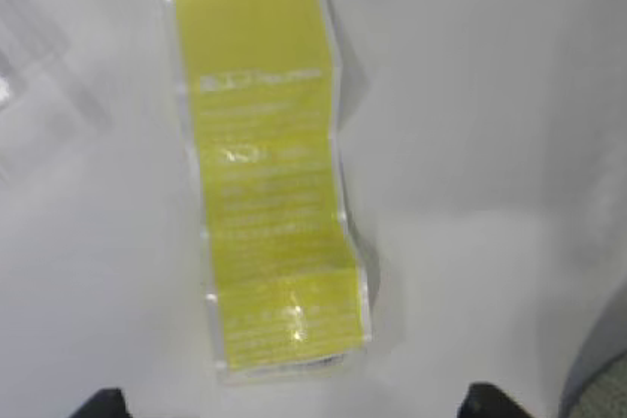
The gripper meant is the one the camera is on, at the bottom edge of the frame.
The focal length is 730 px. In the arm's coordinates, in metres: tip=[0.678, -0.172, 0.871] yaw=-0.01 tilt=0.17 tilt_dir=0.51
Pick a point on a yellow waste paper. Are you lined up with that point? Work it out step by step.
Yellow waste paper: pixel (266, 178)
Where the gripper would land: (253, 286)
Gap right in the image ~ 0.006 m
Gap up in the image ~ 0.021 m
Image right, in the arm's axes = (cos(yaw), sin(yaw)) = (cos(-0.01), sin(-0.01)) = (1.000, -0.010)
Image up, in the arm's axes = (-sin(yaw), cos(yaw)) = (0.010, 1.000)
Move = gap right * image right + gap up * image up = 0.006 * (1.000, -0.010) + 0.021 * (0.010, 1.000) = (0.006, 0.021) m
New position = tip + move = (0.678, -0.172) + (0.006, 0.021) = (0.684, -0.151) m
Length of the move = sqrt(0.006**2 + 0.021**2) = 0.022 m
Lined up (within 0.02 m)? 0.022 >= 0.02, so no
